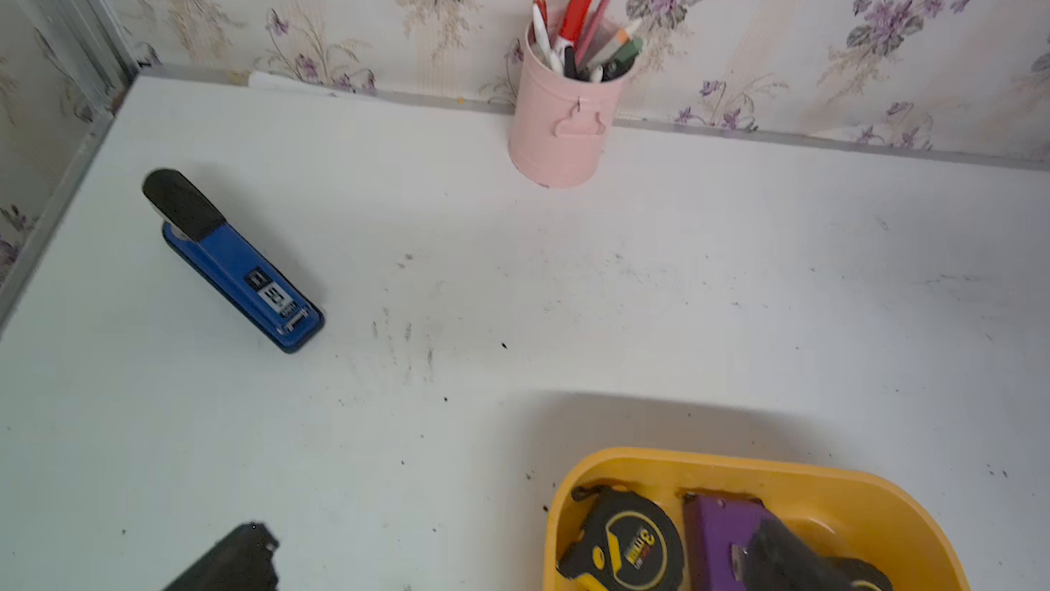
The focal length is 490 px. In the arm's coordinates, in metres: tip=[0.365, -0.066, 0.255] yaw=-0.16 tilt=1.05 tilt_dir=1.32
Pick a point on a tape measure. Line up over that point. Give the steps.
Tape measure: pixel (626, 558)
Going straight down, the gripper lands at: (453, 584)
Gap right in the image ≈ 0.099 m
Gap up in the image ≈ 0.011 m
Image right, in the arm's axes = (cos(yaw), sin(yaw)) = (cos(-0.16), sin(-0.16)) = (0.987, -0.159)
Image up, in the arm's axes = (-sin(yaw), cos(yaw)) = (0.159, 0.987)
Move = gap right * image right + gap up * image up = 0.099 * (0.987, -0.159) + 0.011 * (0.159, 0.987) = (0.099, -0.005) m
New position = tip + move = (0.365, -0.066) + (0.099, -0.005) = (0.464, -0.071) m
Distance to move = sqrt(0.099^2 + (-0.005)^2) = 0.099 m
Lined up before the move (within 0.02 m)? 0.099 >= 0.02, so no
